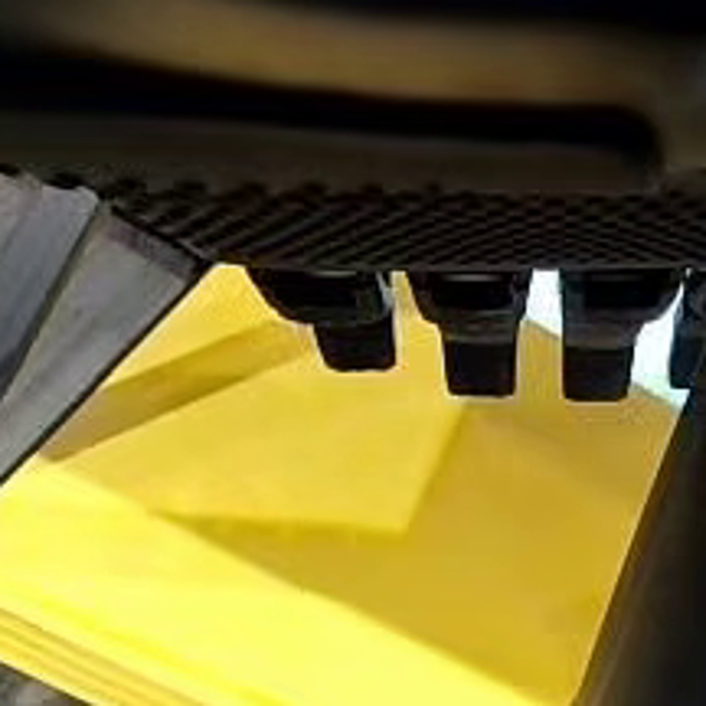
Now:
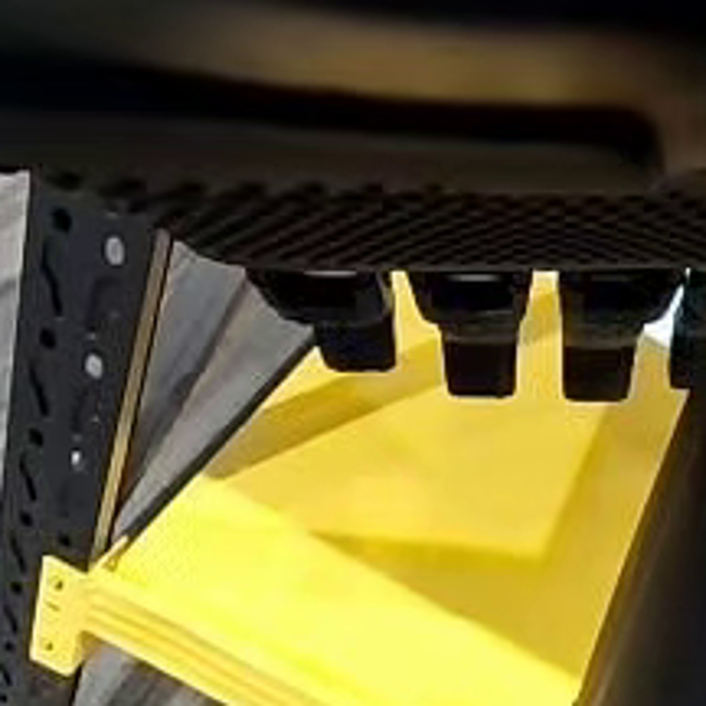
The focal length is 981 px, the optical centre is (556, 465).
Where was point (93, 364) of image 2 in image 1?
out of view
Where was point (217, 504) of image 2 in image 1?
[54, 487]
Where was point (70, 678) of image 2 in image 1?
out of view
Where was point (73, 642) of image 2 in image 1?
out of view
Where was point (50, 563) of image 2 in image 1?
out of view
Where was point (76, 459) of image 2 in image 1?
out of view
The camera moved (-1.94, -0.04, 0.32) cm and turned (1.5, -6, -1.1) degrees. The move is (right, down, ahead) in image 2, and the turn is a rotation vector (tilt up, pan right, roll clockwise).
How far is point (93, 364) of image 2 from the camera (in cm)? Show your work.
Same point in image 1: out of view, so can't triangulate
Depth by eye ~ 43.7 cm
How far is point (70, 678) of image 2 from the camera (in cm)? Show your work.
Same point in image 1: out of view, so can't triangulate
Depth by eye ~ 54.7 cm
